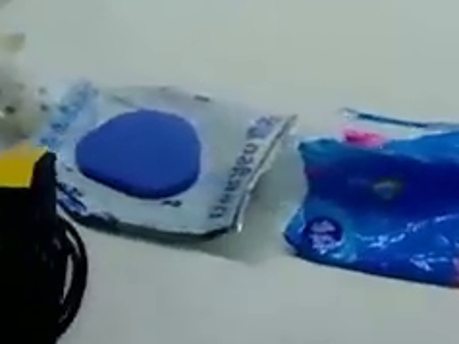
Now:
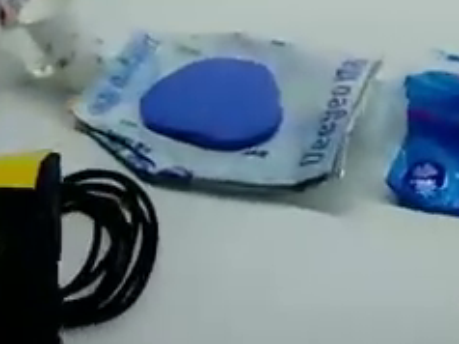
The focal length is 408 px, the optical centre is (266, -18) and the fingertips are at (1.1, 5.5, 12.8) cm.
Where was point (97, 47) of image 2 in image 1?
[41, 96]
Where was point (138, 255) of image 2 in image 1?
[70, 287]
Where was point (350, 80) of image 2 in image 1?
[259, 138]
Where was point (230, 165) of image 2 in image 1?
[150, 212]
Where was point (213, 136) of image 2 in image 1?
[137, 184]
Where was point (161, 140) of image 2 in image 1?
[92, 185]
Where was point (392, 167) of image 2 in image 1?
[290, 223]
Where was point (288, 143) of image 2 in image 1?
[201, 196]
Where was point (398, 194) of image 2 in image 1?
[296, 247]
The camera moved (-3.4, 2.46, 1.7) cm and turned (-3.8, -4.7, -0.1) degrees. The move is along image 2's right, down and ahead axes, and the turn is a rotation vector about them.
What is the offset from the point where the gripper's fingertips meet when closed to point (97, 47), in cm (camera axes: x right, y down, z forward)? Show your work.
In image 1: (41, 96)
Lens distortion: too large to triangulate
Depth by eye ≈ 33.3 cm
Right of the camera ≈ -14.9 cm
Down from the camera ≈ 5.7 cm
Offset = (right, down, depth) − fingertips = (-14.9, 5.7, 33.3) − (1.1, 5.5, 12.8) = (-16.0, 0.2, 20.5) cm
If I closed now, would that point be between the fingertips? no
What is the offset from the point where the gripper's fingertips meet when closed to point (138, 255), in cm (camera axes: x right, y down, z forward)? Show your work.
In image 1: (70, 287)
Lens distortion: too large to triangulate
Depth by eye ≈ 17.2 cm
Right of the camera ≈ -6.7 cm
Down from the camera ≈ 14.4 cm
Offset = (right, down, depth) − fingertips = (-6.7, 14.4, 17.2) − (1.1, 5.5, 12.8) = (-7.8, 8.9, 4.4) cm
If I closed now, would that point be between the fingertips? no
